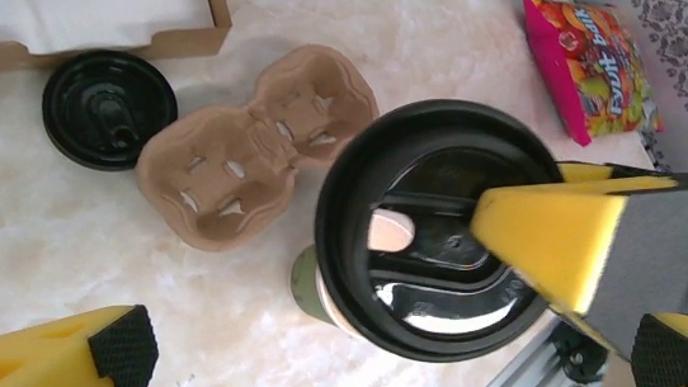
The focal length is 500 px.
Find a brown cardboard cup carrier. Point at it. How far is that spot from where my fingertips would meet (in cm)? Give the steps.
Where the fingertips would meet: pixel (394, 334), depth ≈ 9.4 cm
Brown cardboard cup carrier: pixel (259, 142), depth ≈ 41.5 cm
Forward = object depth - fingertip depth = 41.5 - 9.4 = 32.1 cm
Right of the fingertips ≈ -10.9 cm
Down from the fingertips ≈ -4.2 cm
Distance = √(forward² + right² + down²) = √(32.1² + (-10.9)² + (-4.2)²) = 34.2 cm
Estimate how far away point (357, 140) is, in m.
0.16
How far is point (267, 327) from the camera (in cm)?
41.7
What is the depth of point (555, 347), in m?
0.56
